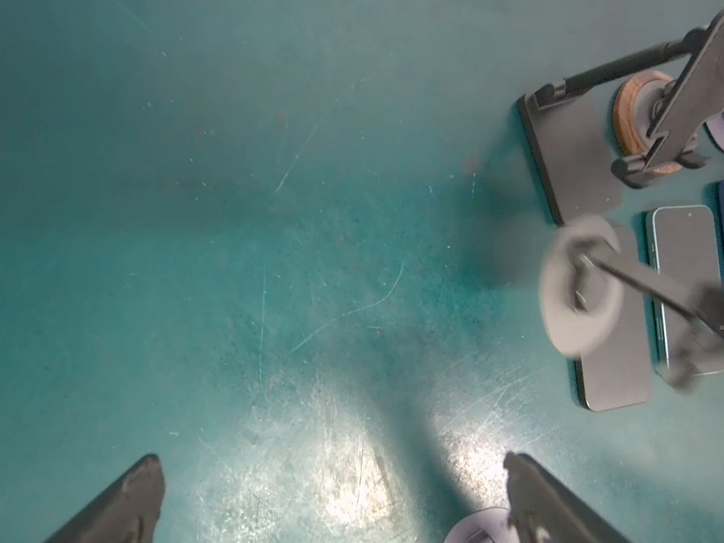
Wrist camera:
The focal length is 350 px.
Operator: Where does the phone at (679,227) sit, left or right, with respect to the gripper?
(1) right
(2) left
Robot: (1) right
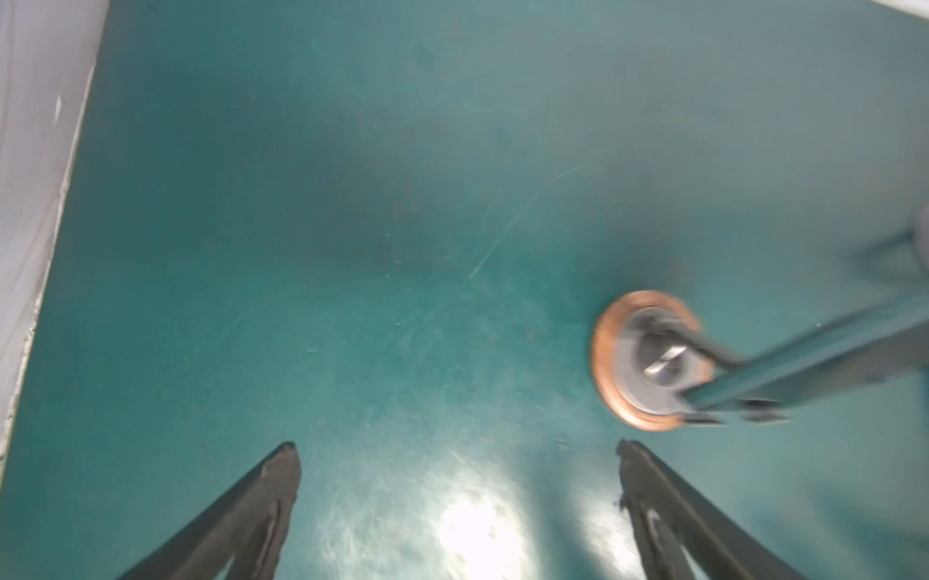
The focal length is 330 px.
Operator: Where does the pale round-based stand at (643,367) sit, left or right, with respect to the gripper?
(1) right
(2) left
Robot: (1) right
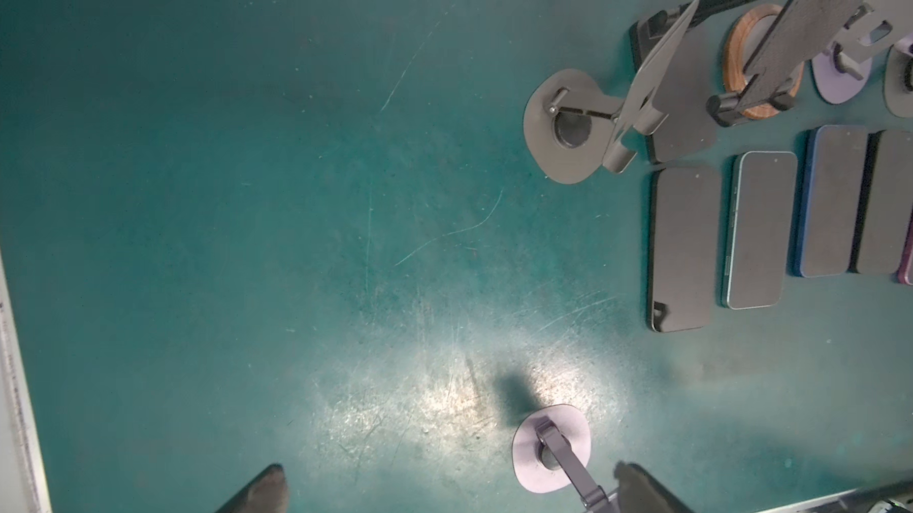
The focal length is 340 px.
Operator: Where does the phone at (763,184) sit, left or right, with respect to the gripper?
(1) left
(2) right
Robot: (2) right
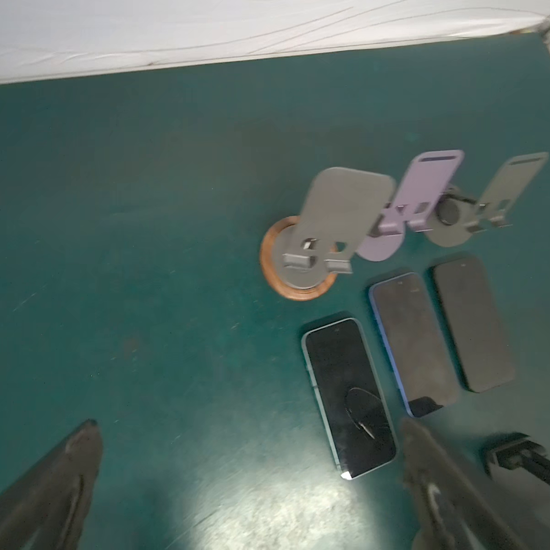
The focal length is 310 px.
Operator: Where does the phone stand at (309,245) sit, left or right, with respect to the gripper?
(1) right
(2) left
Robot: (1) right
